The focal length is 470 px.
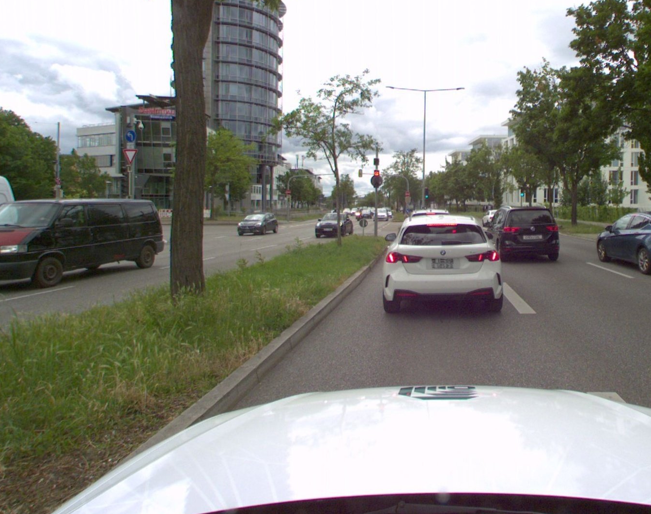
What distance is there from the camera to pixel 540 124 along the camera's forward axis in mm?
27114

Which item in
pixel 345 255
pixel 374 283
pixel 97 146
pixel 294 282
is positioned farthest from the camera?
pixel 97 146

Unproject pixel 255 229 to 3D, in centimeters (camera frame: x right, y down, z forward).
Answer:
(-432, -192, 3309)

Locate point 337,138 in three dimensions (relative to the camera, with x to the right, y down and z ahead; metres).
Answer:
(0.46, -3.79, 15.13)

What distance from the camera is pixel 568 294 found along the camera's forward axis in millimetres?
7639

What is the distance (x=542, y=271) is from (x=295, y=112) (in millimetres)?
9774

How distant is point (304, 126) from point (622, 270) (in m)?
9.82

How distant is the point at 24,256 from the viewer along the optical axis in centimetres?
1164

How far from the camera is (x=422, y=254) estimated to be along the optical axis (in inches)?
255

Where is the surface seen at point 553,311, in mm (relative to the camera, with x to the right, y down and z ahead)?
(3412, 838, 6597)

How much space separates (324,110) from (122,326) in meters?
12.1

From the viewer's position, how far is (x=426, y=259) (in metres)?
6.50

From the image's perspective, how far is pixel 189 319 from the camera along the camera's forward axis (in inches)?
229

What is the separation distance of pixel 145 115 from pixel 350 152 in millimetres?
60265

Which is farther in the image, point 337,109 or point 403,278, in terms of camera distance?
point 337,109

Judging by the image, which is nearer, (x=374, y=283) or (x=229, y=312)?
(x=229, y=312)

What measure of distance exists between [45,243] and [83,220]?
1.24 meters

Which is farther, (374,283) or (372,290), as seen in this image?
(374,283)

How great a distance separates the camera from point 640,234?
9.72m

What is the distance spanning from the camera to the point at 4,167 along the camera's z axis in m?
56.3

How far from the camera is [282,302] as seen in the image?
19.9 ft

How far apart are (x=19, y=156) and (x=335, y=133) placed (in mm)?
53539

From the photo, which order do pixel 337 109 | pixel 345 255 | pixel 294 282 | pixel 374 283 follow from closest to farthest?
pixel 294 282, pixel 374 283, pixel 345 255, pixel 337 109
